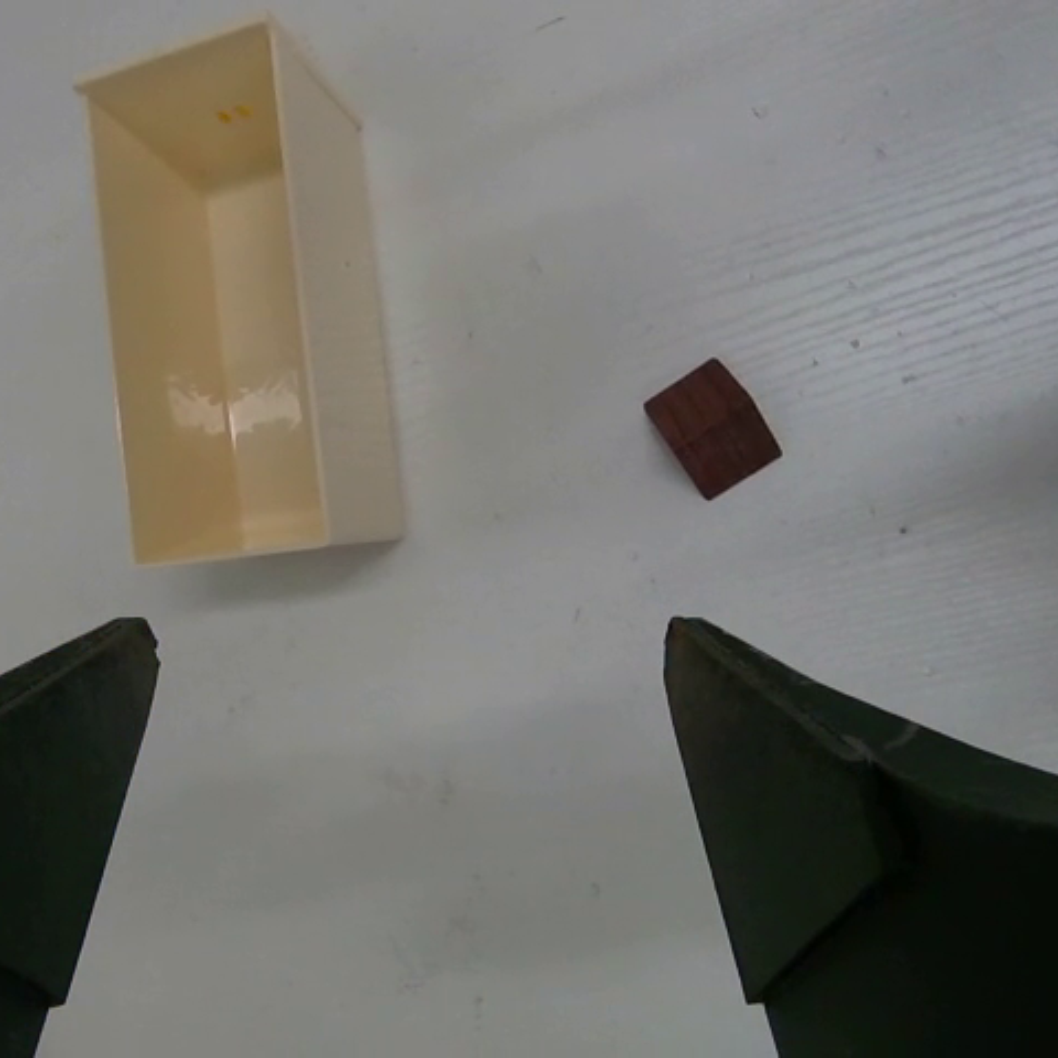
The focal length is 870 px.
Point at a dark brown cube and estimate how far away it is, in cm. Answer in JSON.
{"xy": [706, 417], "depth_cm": 28.0}
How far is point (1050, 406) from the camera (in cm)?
26.4
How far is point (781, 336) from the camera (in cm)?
28.8
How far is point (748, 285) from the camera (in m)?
0.29
